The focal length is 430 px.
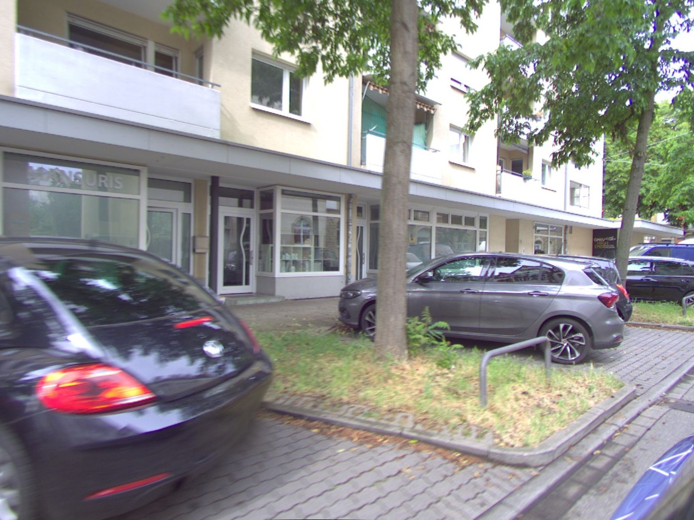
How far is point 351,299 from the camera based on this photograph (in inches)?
283

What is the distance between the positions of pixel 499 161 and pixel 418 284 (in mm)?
16906

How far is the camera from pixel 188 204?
1027 centimetres

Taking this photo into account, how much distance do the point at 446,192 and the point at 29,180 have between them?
35.6ft

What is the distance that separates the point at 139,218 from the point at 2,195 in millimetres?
2265

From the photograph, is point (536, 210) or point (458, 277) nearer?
point (458, 277)

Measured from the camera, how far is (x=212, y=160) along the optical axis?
8.32 m

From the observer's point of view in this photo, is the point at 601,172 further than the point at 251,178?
Yes

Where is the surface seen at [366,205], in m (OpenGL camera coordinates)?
(0.64, 1.80, -14.69)

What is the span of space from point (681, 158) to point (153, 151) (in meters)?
33.3

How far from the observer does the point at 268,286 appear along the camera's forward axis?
11.3 meters

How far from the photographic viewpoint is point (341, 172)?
10494 mm

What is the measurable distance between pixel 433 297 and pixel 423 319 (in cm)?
38

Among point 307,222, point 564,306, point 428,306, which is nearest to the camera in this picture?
point 428,306

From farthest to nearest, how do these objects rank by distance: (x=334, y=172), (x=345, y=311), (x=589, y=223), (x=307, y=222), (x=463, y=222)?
(x=589, y=223)
(x=463, y=222)
(x=307, y=222)
(x=334, y=172)
(x=345, y=311)

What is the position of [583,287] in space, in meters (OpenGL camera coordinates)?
(3.28, -0.37, -6.25)

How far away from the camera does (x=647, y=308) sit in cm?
1072

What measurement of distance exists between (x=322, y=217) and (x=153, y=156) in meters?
5.53

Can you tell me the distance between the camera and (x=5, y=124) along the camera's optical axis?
5.83m

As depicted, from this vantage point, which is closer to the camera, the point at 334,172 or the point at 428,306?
the point at 428,306

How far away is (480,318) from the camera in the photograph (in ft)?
21.4

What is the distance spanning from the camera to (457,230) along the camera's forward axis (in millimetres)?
16979

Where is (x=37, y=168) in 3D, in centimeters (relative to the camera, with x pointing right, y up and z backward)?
(-552, 158, -730)
